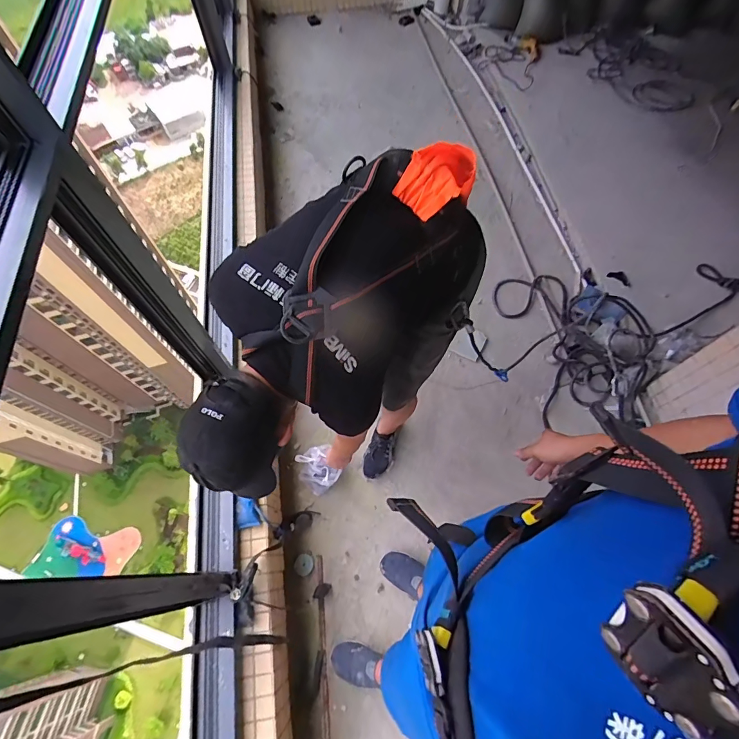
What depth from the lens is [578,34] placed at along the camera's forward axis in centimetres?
159.7

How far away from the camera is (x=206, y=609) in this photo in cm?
108.9

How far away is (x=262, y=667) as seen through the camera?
3.516ft

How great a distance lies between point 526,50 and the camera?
1850 millimetres

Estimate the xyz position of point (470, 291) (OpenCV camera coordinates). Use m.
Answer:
(0.234, -0.181, 0.921)

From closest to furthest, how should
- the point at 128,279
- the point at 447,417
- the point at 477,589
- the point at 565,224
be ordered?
the point at 477,589 → the point at 128,279 → the point at 447,417 → the point at 565,224

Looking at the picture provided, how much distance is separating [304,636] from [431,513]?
1.813ft

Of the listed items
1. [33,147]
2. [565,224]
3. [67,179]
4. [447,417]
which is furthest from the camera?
[565,224]

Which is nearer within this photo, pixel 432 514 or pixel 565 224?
pixel 432 514

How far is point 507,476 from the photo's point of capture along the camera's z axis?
55.02 inches

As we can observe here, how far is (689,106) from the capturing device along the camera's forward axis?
1.665 metres

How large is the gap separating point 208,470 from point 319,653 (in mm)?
917

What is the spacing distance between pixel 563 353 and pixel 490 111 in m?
1.213

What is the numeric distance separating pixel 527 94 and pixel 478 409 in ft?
4.663

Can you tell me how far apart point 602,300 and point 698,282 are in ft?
1.271

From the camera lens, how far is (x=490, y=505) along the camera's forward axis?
137.2 centimetres

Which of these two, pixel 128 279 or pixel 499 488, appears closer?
pixel 128 279

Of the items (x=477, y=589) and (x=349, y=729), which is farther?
(x=349, y=729)

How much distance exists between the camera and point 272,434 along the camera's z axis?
719 millimetres

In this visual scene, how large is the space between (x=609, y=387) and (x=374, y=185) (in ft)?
4.052

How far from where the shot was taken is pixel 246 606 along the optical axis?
110.6 cm

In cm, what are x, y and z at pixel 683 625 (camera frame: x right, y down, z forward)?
(11.2, 9.1, 14.3)

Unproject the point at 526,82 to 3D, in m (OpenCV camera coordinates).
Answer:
(0.693, -1.265, 1.755)
